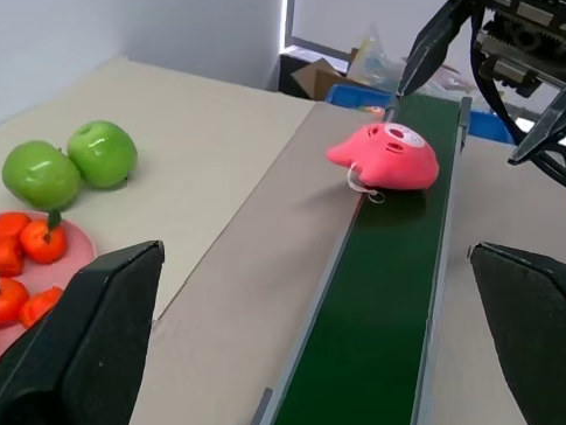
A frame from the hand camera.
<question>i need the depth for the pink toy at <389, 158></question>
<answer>roughly 16.1 inches</answer>
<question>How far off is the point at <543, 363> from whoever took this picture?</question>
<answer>roughly 3.1 inches</answer>
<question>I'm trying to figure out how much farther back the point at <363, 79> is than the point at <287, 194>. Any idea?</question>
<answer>roughly 27.7 inches</answer>
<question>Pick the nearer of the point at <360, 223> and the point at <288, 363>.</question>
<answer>the point at <288, 363></answer>
